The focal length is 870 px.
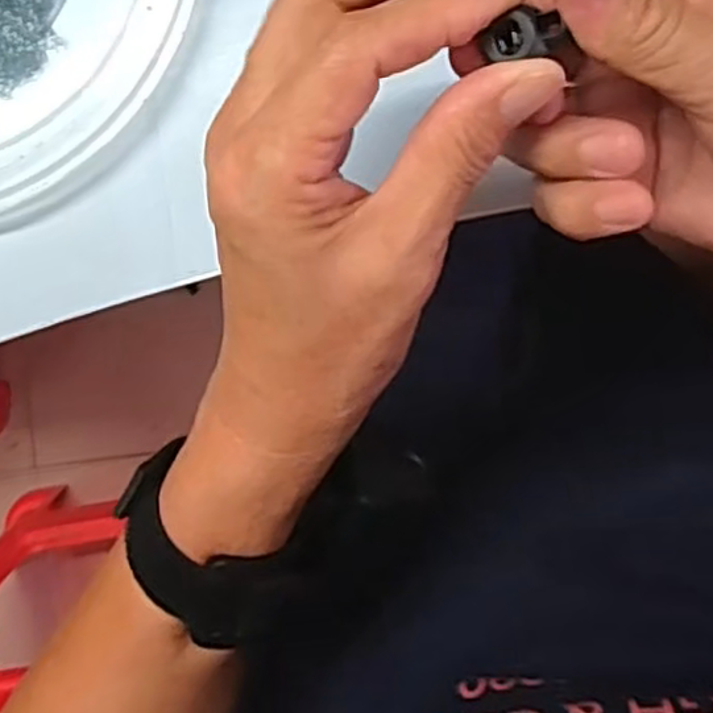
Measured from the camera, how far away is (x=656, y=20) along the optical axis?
0.653 feet

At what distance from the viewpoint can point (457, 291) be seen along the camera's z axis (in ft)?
1.60

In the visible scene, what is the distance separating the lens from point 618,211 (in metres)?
0.23

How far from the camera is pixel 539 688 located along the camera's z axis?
288mm

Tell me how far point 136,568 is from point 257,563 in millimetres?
38

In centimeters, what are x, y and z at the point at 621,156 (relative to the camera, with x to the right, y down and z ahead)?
(6.7, -5.3, 22.5)

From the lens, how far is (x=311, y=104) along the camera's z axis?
0.20 metres

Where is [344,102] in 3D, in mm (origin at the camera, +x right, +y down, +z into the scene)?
(-3, -61, 198)

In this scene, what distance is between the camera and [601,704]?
0.904ft

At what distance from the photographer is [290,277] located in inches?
8.44

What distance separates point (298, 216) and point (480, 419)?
30.6 cm

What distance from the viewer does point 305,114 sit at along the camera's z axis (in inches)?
7.82

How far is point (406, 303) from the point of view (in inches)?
8.89

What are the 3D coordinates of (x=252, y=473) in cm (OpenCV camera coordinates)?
(-3.1, 3.1, 25.4)
